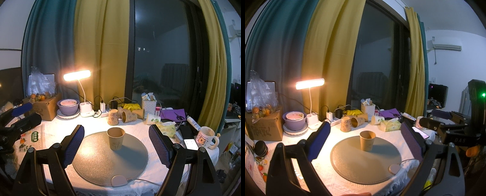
Tell me how far into the scene the white plate seen at (68, 116) sits, measured from the camera. About 22.1 in
I'd like to know the distance between the white plate seen at (68, 116) and point (135, 43). About 29.2 in
What's the straight distance from point (45, 105) over to the cup seen at (116, 138)? About 18.5 in
i need the depth for point (56, 73) About 25.0 in
Camera distance of point (43, 39)? About 18.7 in
If I drew a straight line from point (181, 100) to point (56, 73), how long would it be? About 51.6 in
Depth reading at the cup seen at (116, 138)? About 13.6 in
What distance separates point (45, 105) from the camera? About 18.5 in
